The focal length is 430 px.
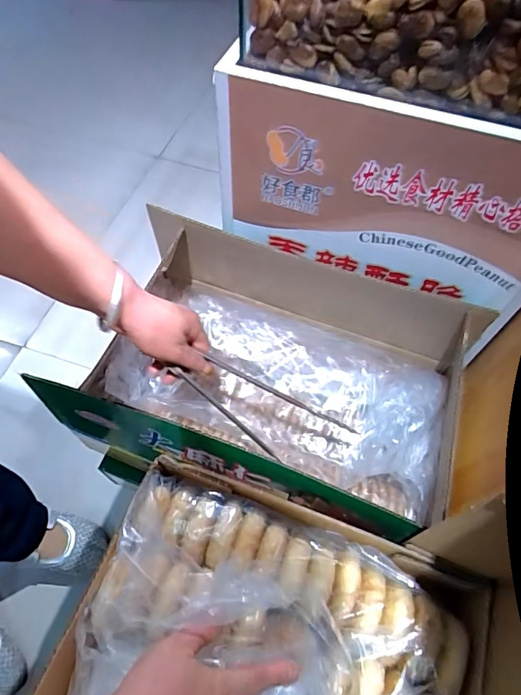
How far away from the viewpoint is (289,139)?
46.1cm

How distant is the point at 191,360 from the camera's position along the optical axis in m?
0.469

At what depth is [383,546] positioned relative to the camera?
1.369 ft

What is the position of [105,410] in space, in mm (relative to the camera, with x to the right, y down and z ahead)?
(-170, 69, 478)

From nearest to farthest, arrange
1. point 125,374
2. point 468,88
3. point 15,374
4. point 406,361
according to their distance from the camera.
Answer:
point 468,88 < point 125,374 < point 406,361 < point 15,374

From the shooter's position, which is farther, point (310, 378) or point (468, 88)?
point (310, 378)

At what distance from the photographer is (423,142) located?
1.358ft

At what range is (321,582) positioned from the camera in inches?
15.77

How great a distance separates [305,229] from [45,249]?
31.7 cm

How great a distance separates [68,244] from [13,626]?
779 millimetres

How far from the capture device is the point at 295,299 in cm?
66.6

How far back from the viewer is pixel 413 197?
0.469 meters

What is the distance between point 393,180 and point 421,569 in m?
0.392

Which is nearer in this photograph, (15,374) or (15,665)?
(15,665)

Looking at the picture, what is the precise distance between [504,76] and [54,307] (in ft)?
3.474

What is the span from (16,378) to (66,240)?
77.9 cm

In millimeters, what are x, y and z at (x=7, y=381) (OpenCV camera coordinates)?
(-593, 80, 1016)

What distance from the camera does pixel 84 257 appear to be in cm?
37.8

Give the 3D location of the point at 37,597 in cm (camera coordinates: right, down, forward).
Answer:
(-41.5, 46.6, 80.6)

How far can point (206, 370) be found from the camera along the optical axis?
491 millimetres

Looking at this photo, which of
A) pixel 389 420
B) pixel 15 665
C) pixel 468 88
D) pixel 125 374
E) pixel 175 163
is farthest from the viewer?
pixel 175 163

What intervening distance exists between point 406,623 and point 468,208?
0.408m
